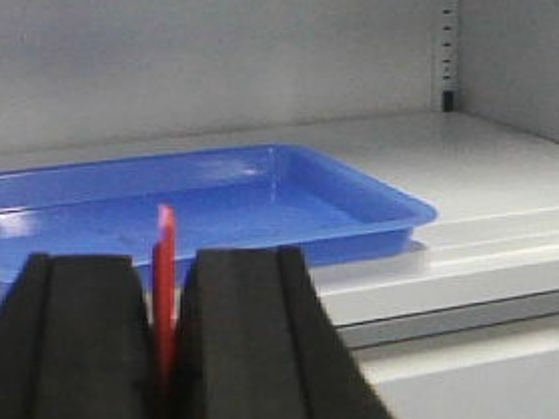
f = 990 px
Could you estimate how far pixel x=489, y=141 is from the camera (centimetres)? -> It's about 106.2 centimetres away.
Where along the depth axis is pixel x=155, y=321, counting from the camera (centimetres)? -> The depth is 10.7 centimetres.
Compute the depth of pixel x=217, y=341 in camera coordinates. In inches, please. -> That's 3.8 inches.
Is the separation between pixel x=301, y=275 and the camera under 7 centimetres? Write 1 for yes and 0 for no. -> 0
